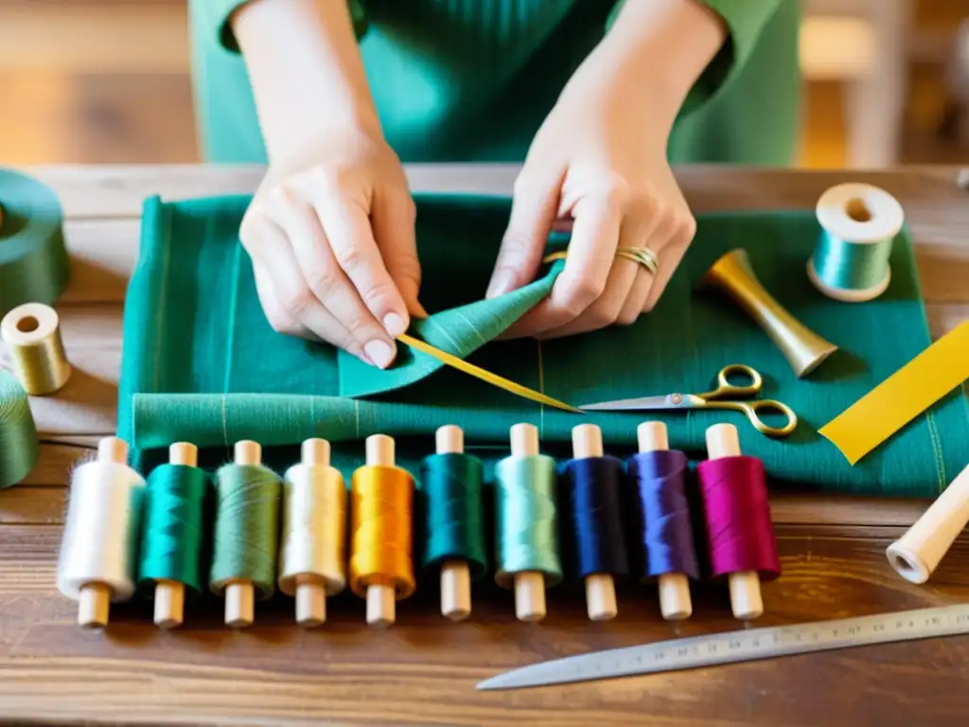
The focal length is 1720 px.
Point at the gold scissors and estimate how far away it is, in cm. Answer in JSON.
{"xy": [714, 400], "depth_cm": 87.4}
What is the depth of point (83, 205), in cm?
97.1
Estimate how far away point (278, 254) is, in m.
0.88
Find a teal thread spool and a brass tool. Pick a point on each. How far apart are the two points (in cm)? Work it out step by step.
Teal thread spool: at (527, 523), depth ~ 81.0 cm
Brass tool: at (767, 312), depth ~ 90.1 cm
Offset in the image plane ~ 16.4 cm
Depth offset = 90.1 - 81.0 = 9.1 cm
Straight-line distance = sqrt(offset in the image plane**2 + depth offset**2) = sqrt(16.4**2 + 9.1**2) = 18.8 cm
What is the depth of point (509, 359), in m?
0.89
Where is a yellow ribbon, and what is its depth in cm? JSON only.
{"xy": [483, 374], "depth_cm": 86.2}
